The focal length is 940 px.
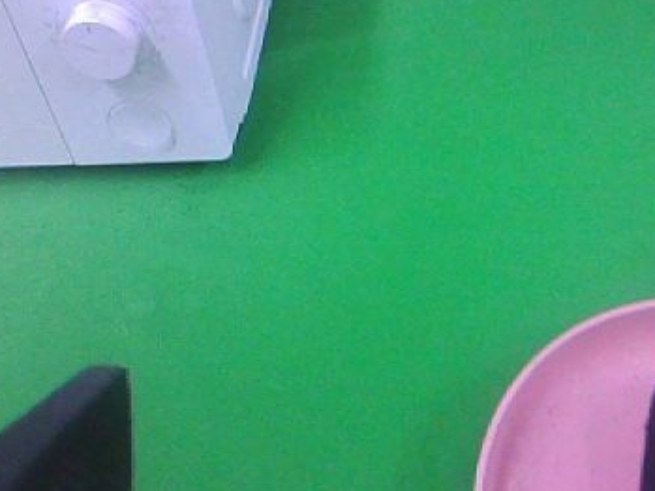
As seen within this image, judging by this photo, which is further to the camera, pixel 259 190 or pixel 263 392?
pixel 259 190

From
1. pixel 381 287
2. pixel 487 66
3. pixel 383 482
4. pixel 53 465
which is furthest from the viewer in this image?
pixel 487 66

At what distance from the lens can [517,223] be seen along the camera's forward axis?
49.4 centimetres

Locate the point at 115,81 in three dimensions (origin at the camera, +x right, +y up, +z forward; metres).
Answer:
(-0.112, 0.087, 0.504)

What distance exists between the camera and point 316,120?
1.868ft

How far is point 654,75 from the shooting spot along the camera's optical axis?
55.5 centimetres

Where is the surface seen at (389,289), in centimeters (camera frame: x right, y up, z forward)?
(3.2, -2.2, 47.7)

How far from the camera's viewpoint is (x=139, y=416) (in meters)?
0.45

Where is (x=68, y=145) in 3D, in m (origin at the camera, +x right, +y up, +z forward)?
(-0.146, 0.058, 0.545)

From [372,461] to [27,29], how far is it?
0.28 metres

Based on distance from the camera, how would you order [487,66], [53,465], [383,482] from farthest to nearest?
[487,66] > [383,482] > [53,465]

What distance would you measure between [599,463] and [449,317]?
0.335ft

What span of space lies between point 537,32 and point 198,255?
266mm

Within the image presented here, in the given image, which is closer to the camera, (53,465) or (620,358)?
(53,465)

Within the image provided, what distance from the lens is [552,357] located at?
41.2 centimetres

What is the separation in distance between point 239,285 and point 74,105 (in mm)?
137

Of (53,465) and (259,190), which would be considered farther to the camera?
(259,190)

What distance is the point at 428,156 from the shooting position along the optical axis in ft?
1.76

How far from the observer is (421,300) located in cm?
47.0

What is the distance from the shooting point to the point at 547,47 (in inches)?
23.09

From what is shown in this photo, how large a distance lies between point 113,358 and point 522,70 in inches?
11.71

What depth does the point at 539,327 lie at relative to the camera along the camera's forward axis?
451 millimetres

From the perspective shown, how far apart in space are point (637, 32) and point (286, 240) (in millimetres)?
268
